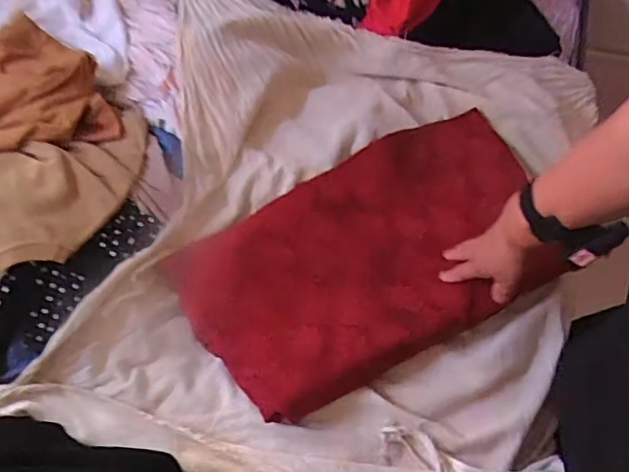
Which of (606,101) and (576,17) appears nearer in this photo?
(576,17)

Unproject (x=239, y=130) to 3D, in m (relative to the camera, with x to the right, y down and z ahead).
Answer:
(-0.131, -0.184, 0.947)

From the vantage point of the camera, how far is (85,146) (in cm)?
88.8

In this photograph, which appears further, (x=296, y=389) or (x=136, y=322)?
(x=136, y=322)

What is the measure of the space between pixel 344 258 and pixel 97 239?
0.36 meters

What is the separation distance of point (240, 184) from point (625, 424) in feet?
2.36

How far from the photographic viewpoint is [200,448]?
0.70 m

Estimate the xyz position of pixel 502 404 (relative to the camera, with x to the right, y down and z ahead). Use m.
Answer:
(0.255, 0.228, 0.735)

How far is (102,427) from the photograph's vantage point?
0.70 meters

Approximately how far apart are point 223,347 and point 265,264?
130 millimetres

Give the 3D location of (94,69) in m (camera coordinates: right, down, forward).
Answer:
(-0.380, -0.288, 0.933)

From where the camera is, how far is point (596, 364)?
871 millimetres

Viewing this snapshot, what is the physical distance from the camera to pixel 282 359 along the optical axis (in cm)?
70.5

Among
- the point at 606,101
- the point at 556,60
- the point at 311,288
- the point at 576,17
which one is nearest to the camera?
the point at 311,288

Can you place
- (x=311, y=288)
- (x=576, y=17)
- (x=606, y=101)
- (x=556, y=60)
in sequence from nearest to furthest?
1. (x=311, y=288)
2. (x=556, y=60)
3. (x=576, y=17)
4. (x=606, y=101)

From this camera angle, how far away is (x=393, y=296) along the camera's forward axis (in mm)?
764

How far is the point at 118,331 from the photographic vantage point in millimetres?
772

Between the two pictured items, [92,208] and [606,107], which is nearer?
[92,208]

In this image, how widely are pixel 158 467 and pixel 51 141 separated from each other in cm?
54.9

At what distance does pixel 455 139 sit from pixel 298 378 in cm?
47.5

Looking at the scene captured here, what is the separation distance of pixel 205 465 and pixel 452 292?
0.40 metres

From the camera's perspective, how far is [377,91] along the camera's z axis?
1.03m

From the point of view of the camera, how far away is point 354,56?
1.04 m
